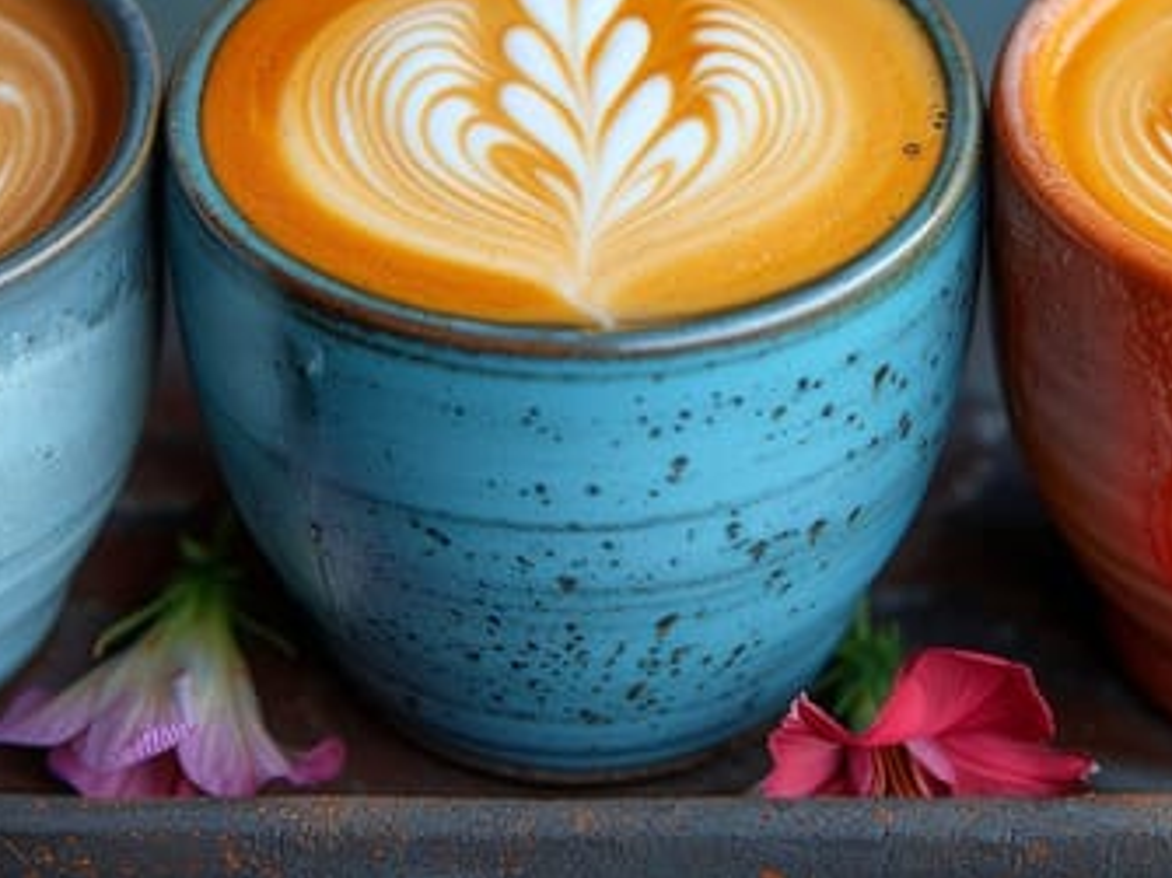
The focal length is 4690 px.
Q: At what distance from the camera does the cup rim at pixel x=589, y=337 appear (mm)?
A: 496 mm
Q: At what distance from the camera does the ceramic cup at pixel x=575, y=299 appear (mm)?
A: 507 mm
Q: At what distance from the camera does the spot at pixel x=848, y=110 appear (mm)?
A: 530 mm
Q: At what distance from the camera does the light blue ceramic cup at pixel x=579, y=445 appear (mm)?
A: 502 mm
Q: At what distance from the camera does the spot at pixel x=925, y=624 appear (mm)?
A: 580 mm
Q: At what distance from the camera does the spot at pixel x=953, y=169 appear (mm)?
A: 518 mm
